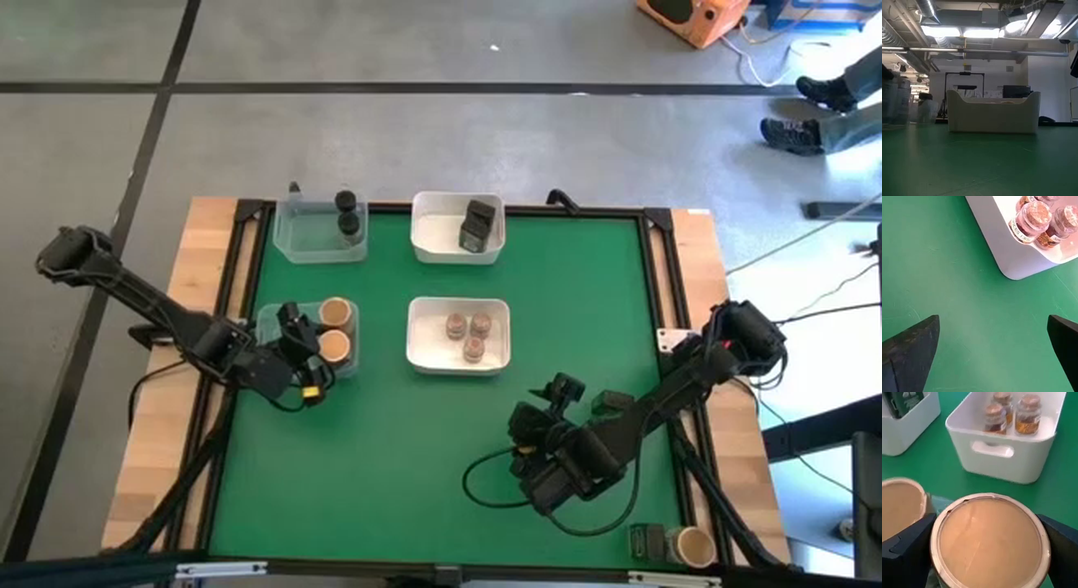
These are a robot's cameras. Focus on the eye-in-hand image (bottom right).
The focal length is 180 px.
Q1. How far am I from the tan-topped jar at pixel x=990, y=540, measured at the fingertips (centimetres)?
A1. 2.5

